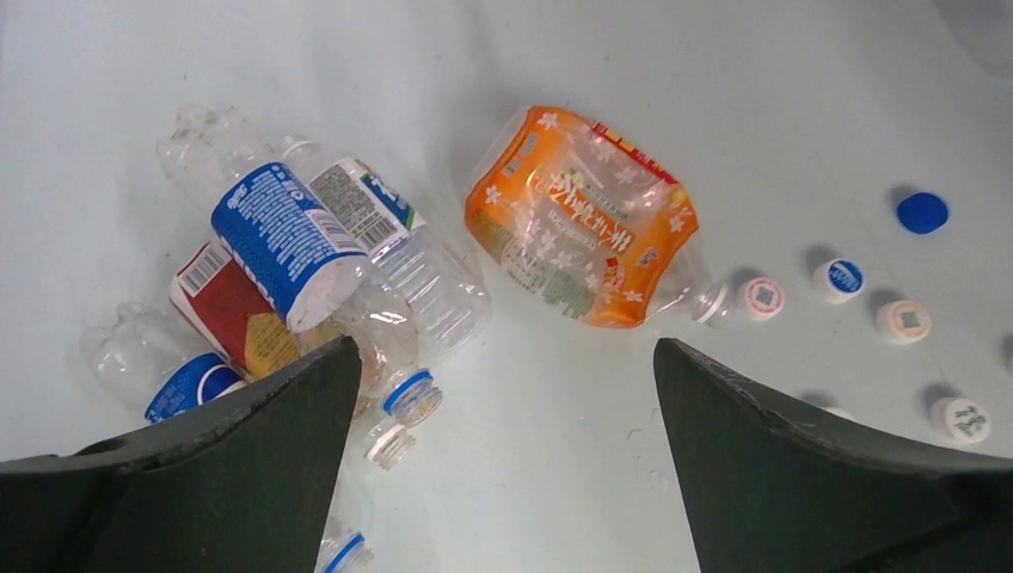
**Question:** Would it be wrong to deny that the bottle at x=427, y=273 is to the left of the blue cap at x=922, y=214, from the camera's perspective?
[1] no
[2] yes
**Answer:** 2

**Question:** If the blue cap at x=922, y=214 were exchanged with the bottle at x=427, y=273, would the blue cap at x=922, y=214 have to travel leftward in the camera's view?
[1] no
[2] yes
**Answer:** 2

